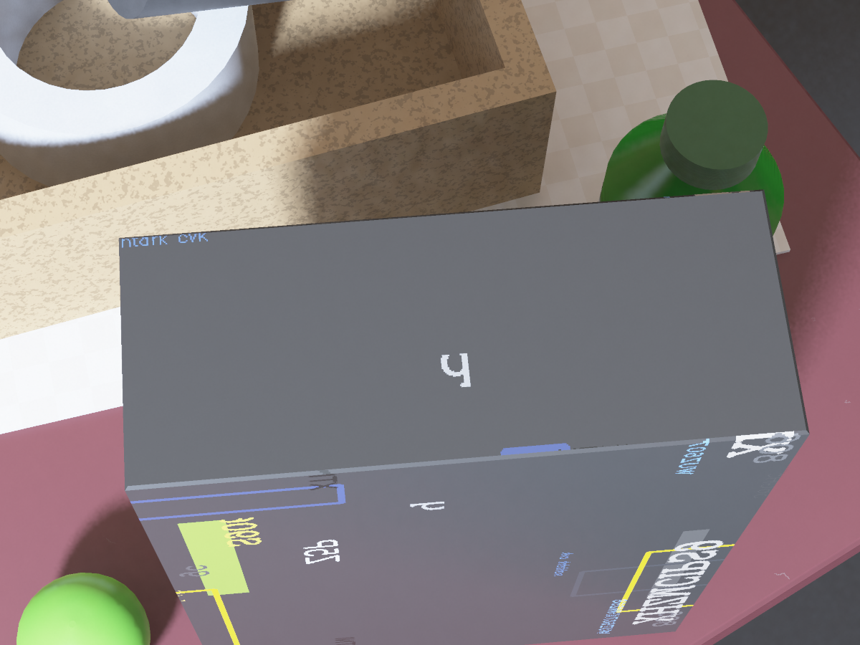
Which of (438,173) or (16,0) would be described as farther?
(16,0)

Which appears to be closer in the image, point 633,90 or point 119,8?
point 119,8

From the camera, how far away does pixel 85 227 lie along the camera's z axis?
564mm

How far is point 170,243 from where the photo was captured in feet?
1.339

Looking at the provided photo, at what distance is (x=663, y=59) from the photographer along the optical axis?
0.670 meters

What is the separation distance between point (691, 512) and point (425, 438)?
0.092 m

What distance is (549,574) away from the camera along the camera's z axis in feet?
1.619

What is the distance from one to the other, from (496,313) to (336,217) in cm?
21.9

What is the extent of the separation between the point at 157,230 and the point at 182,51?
2.80 inches

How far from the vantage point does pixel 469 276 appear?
1.332 feet

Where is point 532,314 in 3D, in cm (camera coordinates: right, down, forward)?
(2.4, -0.2, 40.3)

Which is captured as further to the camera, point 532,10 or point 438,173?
point 532,10

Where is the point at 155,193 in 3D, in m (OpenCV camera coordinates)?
(-0.090, -0.042, 0.560)

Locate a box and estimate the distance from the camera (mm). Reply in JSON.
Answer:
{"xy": [456, 418], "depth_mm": 392}

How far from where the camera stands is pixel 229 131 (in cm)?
64.4

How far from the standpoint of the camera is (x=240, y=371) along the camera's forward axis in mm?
396

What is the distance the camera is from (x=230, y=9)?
0.616 m

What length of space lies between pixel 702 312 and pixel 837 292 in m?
0.247
